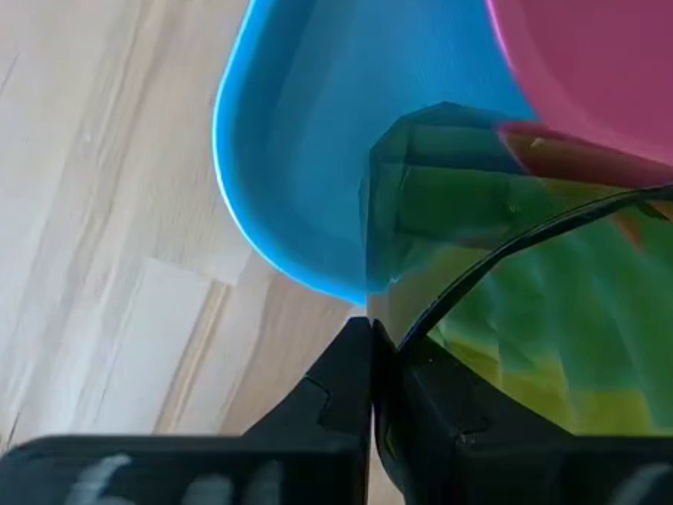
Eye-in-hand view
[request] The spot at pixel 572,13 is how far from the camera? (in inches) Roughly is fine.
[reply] roughly 8 inches
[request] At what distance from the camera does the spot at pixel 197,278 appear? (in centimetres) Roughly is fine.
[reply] roughly 23 centimetres
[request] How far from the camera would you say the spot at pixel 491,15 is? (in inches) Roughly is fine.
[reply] roughly 7 inches
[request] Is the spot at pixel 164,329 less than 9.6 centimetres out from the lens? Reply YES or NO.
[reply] NO
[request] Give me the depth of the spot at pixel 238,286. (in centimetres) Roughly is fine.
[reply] roughly 23 centimetres
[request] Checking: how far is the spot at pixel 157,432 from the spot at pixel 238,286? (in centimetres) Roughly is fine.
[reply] roughly 9 centimetres
